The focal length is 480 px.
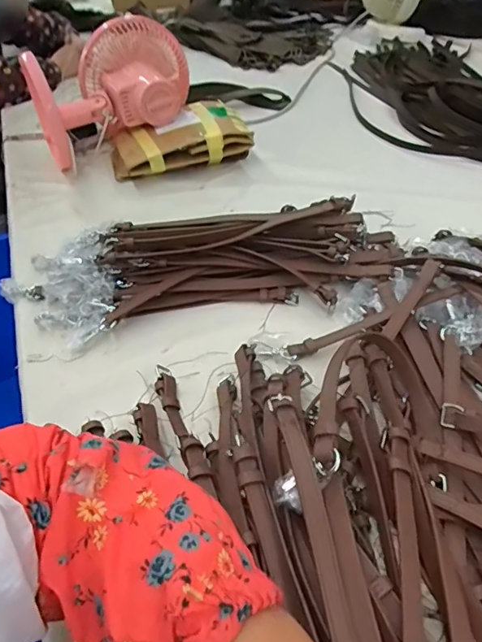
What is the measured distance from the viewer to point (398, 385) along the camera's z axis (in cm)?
48.1

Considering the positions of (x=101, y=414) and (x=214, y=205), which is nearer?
(x=101, y=414)

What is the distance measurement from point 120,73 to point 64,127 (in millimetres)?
147

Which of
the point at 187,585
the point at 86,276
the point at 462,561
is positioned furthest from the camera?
the point at 86,276

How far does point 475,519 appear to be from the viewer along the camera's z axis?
0.376 metres

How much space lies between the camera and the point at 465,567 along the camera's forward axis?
36.0 cm

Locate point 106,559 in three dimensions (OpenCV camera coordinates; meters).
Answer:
(-0.073, 0.130, 0.261)

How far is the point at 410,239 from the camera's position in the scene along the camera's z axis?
70.4 centimetres

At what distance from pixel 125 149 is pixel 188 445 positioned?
632 millimetres

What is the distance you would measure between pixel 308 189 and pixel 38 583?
707 millimetres

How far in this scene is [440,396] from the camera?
1.552 feet

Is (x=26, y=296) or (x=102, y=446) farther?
(x=26, y=296)

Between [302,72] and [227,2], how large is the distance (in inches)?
23.40

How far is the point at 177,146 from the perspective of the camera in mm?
820

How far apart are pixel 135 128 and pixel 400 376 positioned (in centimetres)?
67.9

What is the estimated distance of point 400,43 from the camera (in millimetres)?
1329

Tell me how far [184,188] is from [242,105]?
1.196ft

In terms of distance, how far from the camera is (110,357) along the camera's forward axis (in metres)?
0.555

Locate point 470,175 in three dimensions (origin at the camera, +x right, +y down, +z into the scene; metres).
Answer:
(0.386, -0.244, 0.813)

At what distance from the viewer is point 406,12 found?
129.6 centimetres

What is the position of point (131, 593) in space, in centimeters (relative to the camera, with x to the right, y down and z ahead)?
(-5.7, 14.1, 24.9)

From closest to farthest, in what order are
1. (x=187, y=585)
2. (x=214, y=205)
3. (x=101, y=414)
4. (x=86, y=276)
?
(x=187, y=585) < (x=101, y=414) < (x=86, y=276) < (x=214, y=205)
